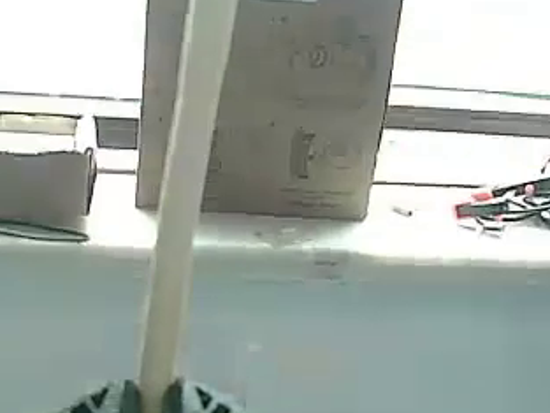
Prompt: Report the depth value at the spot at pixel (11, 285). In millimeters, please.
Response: 512

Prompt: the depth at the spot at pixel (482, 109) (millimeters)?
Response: 910

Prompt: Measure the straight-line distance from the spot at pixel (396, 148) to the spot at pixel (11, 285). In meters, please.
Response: 0.430

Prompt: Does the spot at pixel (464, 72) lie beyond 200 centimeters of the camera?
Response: No.

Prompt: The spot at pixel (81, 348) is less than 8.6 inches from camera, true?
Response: No.

